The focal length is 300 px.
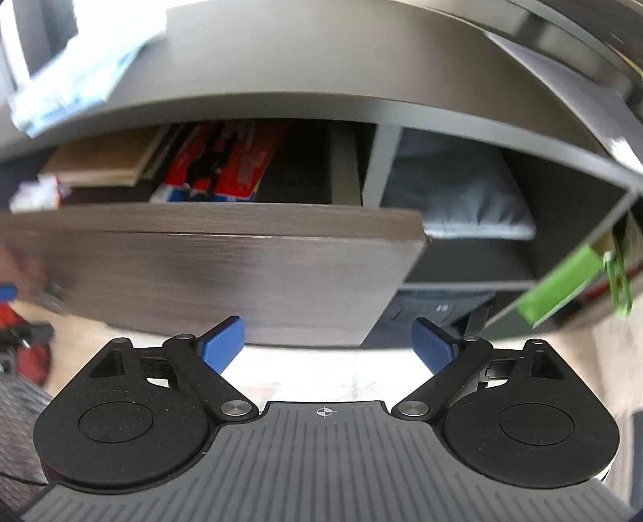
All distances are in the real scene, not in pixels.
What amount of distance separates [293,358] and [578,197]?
653 millimetres

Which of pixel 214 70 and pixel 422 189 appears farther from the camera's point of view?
pixel 422 189

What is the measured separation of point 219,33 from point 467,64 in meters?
0.24

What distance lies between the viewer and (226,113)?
0.18 metres

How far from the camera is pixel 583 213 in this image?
0.33m

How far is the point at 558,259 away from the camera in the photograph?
39.2 centimetres

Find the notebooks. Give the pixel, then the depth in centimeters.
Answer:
[99,164], 24.1 centimeters

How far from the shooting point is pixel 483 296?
0.55 metres

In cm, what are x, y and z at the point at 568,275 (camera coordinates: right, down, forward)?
(57.0, 4.6, 54.5)

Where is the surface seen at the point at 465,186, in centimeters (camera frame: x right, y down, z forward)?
(21.8, -11.0, 43.4)

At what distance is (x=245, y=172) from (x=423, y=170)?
11.06 inches

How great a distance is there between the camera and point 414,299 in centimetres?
52.3

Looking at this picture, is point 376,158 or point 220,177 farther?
point 220,177

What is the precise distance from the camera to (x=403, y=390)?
0.63 metres

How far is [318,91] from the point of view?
6.64 inches

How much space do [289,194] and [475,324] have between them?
546 millimetres

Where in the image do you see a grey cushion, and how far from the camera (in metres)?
(462, 200), 0.423 metres

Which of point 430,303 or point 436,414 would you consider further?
point 430,303

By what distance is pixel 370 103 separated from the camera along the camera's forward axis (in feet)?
0.58
